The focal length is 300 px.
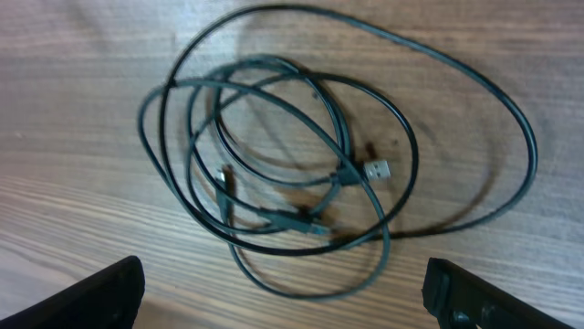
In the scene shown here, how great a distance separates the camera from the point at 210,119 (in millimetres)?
202

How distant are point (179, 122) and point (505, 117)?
0.200 meters

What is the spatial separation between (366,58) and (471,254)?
13.9cm

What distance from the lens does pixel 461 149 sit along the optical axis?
163mm

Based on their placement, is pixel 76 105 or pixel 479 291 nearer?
pixel 479 291

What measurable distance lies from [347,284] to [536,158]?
14.7 centimetres

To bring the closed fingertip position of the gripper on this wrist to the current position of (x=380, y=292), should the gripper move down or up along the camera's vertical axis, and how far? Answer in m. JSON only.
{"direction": "down", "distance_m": 0.061}

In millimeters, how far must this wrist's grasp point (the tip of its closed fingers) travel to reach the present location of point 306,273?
149

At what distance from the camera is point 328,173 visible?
7.60 inches

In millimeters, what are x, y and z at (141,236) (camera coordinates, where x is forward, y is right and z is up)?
(277, -139, -68)

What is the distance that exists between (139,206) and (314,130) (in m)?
0.181

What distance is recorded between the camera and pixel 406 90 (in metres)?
0.159

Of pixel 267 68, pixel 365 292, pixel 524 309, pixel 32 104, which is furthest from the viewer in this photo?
pixel 32 104

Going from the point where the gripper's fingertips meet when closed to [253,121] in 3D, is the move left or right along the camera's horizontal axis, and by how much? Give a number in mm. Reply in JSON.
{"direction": "left", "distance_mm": 23}

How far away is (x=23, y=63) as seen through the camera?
236 mm

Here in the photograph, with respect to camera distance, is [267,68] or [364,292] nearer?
[267,68]

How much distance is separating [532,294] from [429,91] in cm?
14.6

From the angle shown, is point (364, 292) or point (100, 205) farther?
point (100, 205)

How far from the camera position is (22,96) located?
0.251 meters

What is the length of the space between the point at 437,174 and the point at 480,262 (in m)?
0.068

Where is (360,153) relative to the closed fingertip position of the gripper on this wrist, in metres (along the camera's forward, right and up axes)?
(0.086, 0.044, 0.041)

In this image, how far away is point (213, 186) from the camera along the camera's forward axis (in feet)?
0.714

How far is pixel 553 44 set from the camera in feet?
0.438

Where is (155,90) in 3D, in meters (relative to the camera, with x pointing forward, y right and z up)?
(0.208, -0.094, 0.051)

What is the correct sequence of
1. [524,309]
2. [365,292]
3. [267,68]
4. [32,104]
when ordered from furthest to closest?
1. [32,104]
2. [365,292]
3. [267,68]
4. [524,309]

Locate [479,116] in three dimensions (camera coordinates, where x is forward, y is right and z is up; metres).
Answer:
(0.154, 0.100, 0.025)

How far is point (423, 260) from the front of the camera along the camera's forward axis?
19.8 cm
